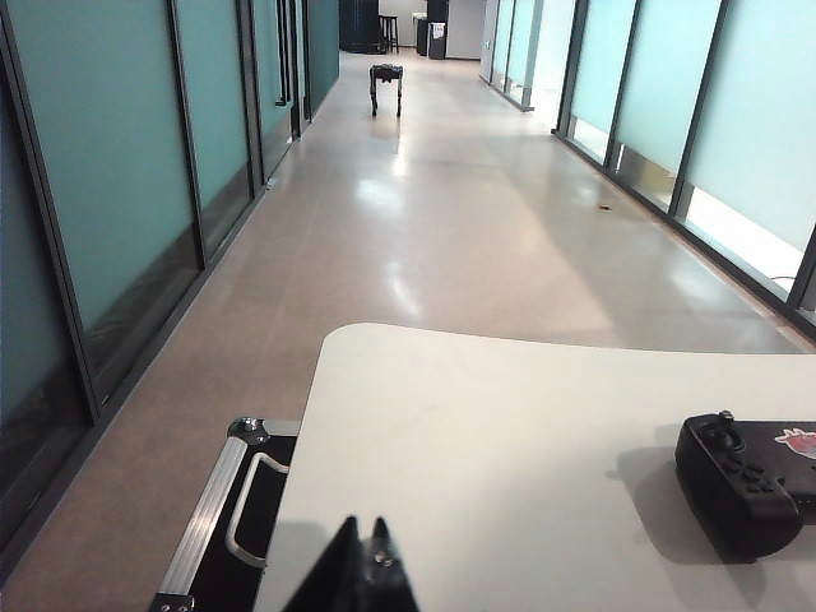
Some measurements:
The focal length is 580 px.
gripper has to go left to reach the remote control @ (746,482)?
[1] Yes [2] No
2
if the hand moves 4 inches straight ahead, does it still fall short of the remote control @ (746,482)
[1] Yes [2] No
1
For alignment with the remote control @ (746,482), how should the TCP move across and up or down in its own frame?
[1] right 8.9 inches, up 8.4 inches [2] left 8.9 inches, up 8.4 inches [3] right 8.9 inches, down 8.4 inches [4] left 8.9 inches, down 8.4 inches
3
